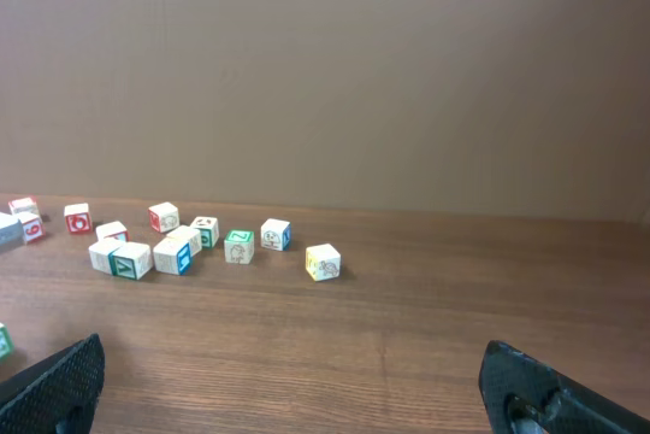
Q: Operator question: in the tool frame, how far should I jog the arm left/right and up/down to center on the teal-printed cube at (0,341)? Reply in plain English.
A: Move 247mm to the left and 160mm down.
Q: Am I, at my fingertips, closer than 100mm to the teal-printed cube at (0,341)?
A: No.
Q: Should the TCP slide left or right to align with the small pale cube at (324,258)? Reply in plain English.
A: Hmm, right.
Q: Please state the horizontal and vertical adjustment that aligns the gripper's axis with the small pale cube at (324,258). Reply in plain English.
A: The gripper should go 34mm to the right and 156mm down.
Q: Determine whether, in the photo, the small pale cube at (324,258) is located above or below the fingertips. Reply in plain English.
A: The small pale cube at (324,258) appears above the fingertips in the photo.
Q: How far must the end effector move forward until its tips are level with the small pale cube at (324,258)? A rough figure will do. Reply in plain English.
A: That'd be 311mm.
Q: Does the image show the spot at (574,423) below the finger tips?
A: Yes.
